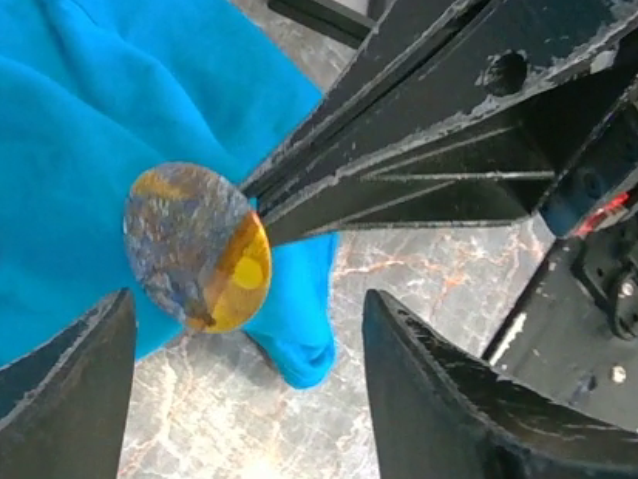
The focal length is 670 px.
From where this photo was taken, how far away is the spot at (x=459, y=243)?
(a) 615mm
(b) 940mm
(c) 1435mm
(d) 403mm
d

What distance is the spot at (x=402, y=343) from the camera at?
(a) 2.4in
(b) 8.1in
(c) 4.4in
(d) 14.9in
c

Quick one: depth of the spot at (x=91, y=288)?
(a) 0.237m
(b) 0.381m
a

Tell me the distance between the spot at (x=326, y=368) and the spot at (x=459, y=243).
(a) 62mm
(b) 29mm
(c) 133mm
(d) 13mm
c

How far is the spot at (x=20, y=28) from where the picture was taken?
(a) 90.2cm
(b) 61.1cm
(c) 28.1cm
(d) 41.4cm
c

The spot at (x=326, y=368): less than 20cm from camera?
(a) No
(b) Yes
a

